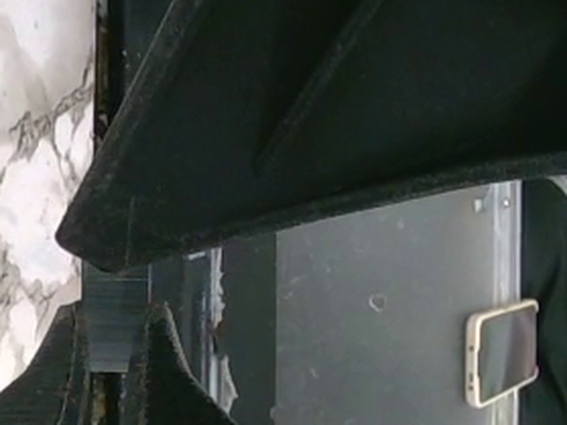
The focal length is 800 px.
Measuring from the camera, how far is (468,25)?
0.12m

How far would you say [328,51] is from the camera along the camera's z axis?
0.12 m

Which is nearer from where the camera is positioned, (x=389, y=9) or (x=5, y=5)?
(x=389, y=9)

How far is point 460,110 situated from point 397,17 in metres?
0.02

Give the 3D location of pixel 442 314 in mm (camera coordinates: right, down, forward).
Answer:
(125, 82, 670)

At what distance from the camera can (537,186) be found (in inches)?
39.20

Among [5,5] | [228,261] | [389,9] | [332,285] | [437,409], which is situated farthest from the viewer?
[437,409]

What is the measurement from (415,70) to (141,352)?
0.06 metres

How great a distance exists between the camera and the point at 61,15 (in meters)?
0.32

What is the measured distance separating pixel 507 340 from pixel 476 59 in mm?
698

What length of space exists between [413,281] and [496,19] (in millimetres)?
515

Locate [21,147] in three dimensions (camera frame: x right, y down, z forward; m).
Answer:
(-0.101, -0.025, 0.299)

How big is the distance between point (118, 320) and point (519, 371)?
2.403ft

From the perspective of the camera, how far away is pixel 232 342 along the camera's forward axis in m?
0.41

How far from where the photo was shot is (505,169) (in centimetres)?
12.0

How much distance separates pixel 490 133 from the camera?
12.2cm

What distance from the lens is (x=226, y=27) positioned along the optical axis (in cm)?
11.7

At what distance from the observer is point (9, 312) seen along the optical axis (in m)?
0.29

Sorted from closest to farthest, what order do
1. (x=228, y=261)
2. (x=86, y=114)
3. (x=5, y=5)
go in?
(x=5, y=5)
(x=86, y=114)
(x=228, y=261)

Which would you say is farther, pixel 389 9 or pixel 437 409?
pixel 437 409

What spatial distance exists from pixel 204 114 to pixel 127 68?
0.24m

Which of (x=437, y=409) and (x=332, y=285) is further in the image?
(x=437, y=409)

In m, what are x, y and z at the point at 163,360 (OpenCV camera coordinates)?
(-0.017, 0.021, 0.113)
